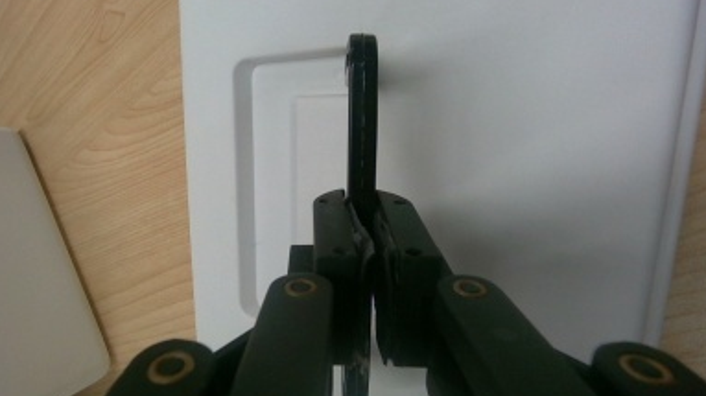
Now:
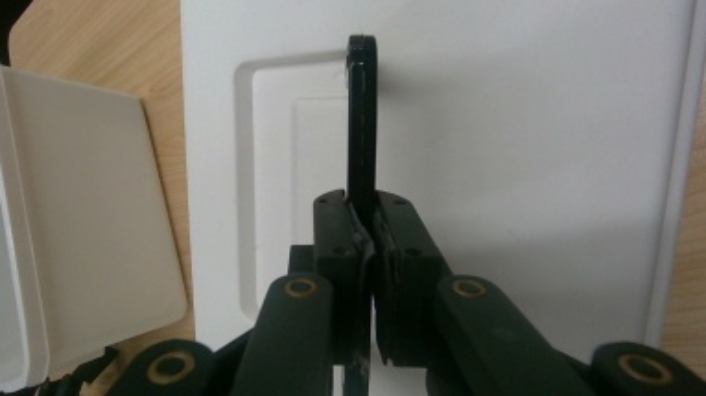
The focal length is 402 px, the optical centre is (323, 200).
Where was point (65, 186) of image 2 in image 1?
out of view
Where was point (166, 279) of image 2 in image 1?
[78, 336]
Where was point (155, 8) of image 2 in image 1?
[12, 21]
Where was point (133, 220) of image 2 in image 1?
[24, 276]
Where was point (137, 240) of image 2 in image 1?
[31, 299]
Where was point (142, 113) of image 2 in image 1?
[24, 147]
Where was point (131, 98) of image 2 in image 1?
[6, 132]
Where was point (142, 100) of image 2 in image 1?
[23, 131]
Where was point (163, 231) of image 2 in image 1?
[67, 280]
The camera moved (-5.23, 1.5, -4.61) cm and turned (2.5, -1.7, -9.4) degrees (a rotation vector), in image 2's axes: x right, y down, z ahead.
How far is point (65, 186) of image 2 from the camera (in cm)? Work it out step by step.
Match in image 1: out of view, so can't triangulate
Depth by eye ≈ 29.1 cm
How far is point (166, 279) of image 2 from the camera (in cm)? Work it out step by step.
Match in image 1: (78, 336)
Lens distortion: small
Corrected for the turn = (78, 336) rotated by (-2.5, 1.7, 9.4) degrees = (71, 312)
Shift in x = 71 - 166 = -95 px
Pixels from centre = 71 - 323 = -252 px
Depth = (focal length * move right - pixels from centre * move ahead) / shift = (402 * (-5.23) - (-252) * (-4.61)) / (-95) = (-2102.46 - 1161.72) / (-95) = -3264.18 / (-95) = 34.4 cm
